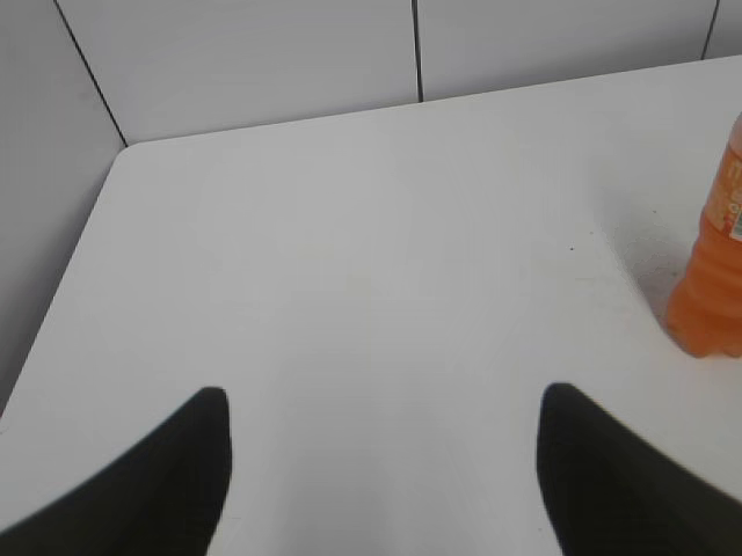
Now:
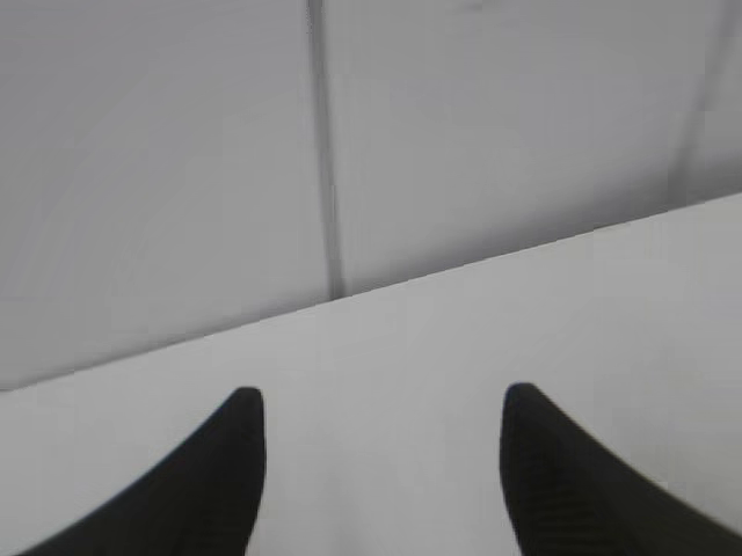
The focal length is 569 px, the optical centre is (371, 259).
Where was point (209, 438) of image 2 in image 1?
on the gripper
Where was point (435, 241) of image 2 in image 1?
[498, 70]
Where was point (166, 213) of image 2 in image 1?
[315, 23]
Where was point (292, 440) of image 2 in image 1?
[375, 172]
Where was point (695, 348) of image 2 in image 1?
[653, 147]
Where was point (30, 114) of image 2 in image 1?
out of view
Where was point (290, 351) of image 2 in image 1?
[382, 130]
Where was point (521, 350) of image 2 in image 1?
[533, 140]
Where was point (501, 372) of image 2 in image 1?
[515, 150]
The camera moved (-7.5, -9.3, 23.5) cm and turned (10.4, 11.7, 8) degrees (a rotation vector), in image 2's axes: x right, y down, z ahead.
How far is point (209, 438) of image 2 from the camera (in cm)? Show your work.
Same point in image 1: it moves with the camera, so can't triangulate
Estimated depth: about 9.4 cm
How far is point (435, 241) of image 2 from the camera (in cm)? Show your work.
Same point in image 1: (498, 70)
Lens distortion: small
Without the rotation = (498, 70) rotated by (-10.4, -11.7, -8) degrees = (358, 175)
Shift in x = 358 - 435 = -77 px
Pixels from centre = 358 - 371 = -13 px
Depth = (focal length * move right - pixels from centre * move ahead) / shift = (569 * (-7.5) - (-13) * 23.5) / (-77) = (-4267.5 - (-305.5)) / (-77) = -3962 / (-77) = 51.5 cm
